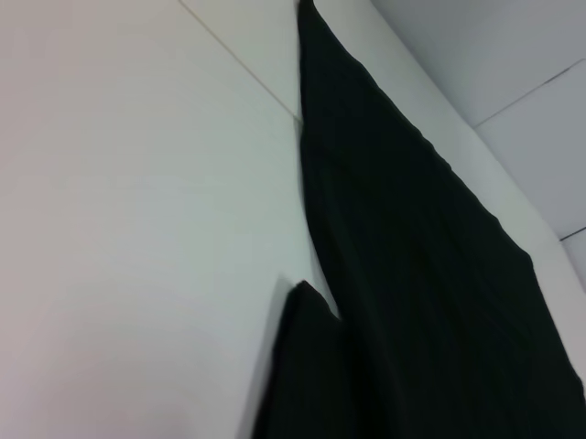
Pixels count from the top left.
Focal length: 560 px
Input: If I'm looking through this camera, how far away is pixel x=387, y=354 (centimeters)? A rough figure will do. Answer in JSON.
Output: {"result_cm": 32}
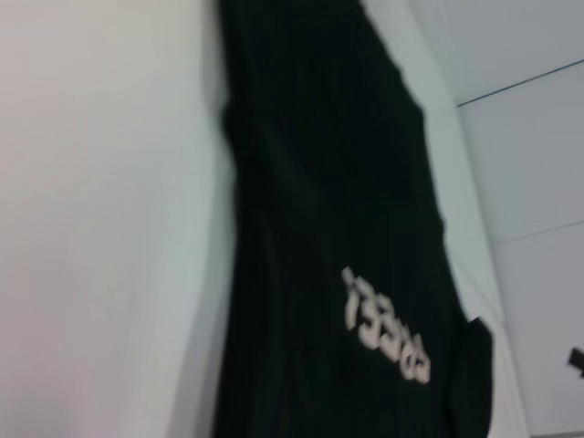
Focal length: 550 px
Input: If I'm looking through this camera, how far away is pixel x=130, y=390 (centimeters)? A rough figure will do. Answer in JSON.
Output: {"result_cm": 21}
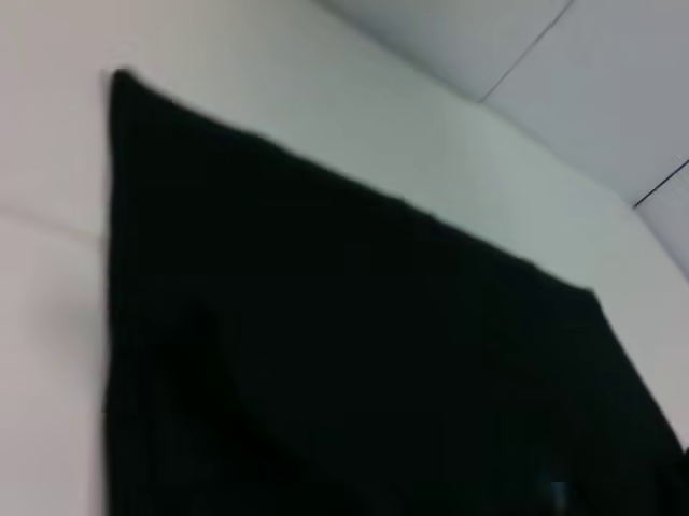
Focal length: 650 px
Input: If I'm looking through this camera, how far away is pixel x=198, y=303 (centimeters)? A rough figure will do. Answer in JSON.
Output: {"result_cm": 33}
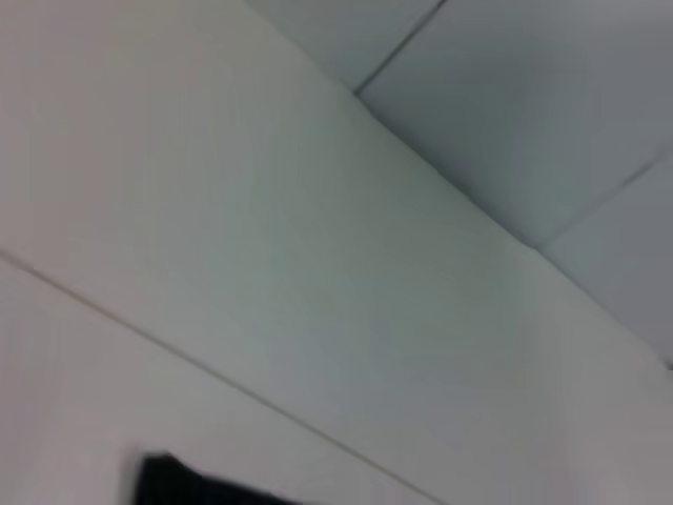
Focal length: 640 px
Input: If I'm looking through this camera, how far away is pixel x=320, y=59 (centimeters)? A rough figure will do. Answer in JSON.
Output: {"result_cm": 81}
